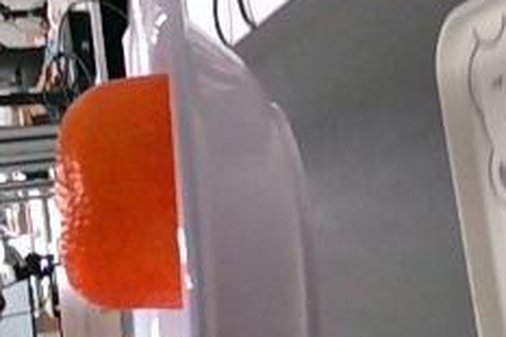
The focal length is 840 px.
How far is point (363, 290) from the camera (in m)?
0.65
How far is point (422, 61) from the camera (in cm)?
53.2
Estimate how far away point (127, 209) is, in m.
0.20
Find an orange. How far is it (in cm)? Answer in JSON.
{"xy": [114, 190], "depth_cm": 20.0}
